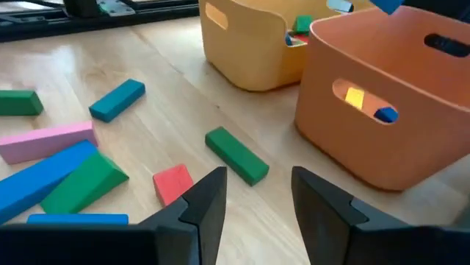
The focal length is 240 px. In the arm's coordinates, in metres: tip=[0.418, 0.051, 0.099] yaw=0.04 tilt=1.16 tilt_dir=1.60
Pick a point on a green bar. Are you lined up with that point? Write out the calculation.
Green bar: pixel (235, 154)
Spot straight below the gripper: (243, 258)
Offset right in the image ≈ -0.008 m
Offset up in the image ≈ 0.095 m
Image right, in the arm's axes = (cos(yaw), sin(yaw)) = (cos(0.04), sin(0.04)) = (0.999, 0.040)
Image up, in the arm's axes = (-sin(yaw), cos(yaw)) = (-0.040, 0.999)
Move = offset right × image right + offset up × image up = -0.008 × (0.999, 0.040) + 0.095 × (-0.040, 0.999) = (-0.012, 0.095) m
Target = tip + move = (0.418, 0.051) + (-0.012, 0.095) = (0.406, 0.146) m
Length of the move = √((-0.012)² + 0.095²) = 0.096 m
Lined up (within 0.02 m)? 0.096 ≥ 0.02, so no
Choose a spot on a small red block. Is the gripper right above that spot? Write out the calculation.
Small red block: pixel (172, 181)
Spot straight below the gripper: (243, 258)
Offset right in the image ≈ -0.061 m
Offset up in the image ≈ 0.051 m
Image right, in the arm's axes = (cos(yaw), sin(yaw)) = (cos(0.04), sin(0.04)) = (0.999, 0.040)
Image up, in the arm's axes = (-sin(yaw), cos(yaw)) = (-0.040, 0.999)
Move = offset right × image right + offset up × image up = -0.061 × (0.999, 0.040) + 0.051 × (-0.040, 0.999) = (-0.063, 0.049) m
Target = tip + move = (0.418, 0.051) + (-0.063, 0.049) = (0.355, 0.100) m
Length of the move = √((-0.063)² + 0.049²) = 0.080 m
Lined up (within 0.02 m)? 0.080 ≥ 0.02, so no
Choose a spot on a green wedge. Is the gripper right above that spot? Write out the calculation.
Green wedge: pixel (84, 182)
Spot straight below the gripper: (243, 258)
Offset right in the image ≈ -0.135 m
Offset up in the image ≈ 0.047 m
Image right, in the arm's axes = (cos(yaw), sin(yaw)) = (cos(0.04), sin(0.04)) = (0.999, 0.040)
Image up, in the arm's axes = (-sin(yaw), cos(yaw)) = (-0.040, 0.999)
Move = offset right × image right + offset up × image up = -0.135 × (0.999, 0.040) + 0.047 × (-0.040, 0.999) = (-0.137, 0.042) m
Target = tip + move = (0.418, 0.051) + (-0.137, 0.042) = (0.281, 0.093) m
Length of the move = √((-0.137)² + 0.042²) = 0.143 m
Lined up (within 0.02 m)? 0.143 ≥ 0.02, so no
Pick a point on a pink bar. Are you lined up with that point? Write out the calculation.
Pink bar: pixel (45, 141)
Spot straight below the gripper: (243, 258)
Offset right in the image ≈ -0.183 m
Offset up in the image ≈ 0.083 m
Image right, in the arm's axes = (cos(yaw), sin(yaw)) = (cos(0.04), sin(0.04)) = (0.999, 0.040)
Image up, in the arm's axes = (-sin(yaw), cos(yaw)) = (-0.040, 0.999)
Move = offset right × image right + offset up × image up = -0.183 × (0.999, 0.040) + 0.083 × (-0.040, 0.999) = (-0.186, 0.076) m
Target = tip + move = (0.418, 0.051) + (-0.186, 0.076) = (0.232, 0.127) m
Length of the move = √((-0.186)² + 0.076²) = 0.201 m
Lined up (within 0.02 m)? 0.201 ≥ 0.02, so no
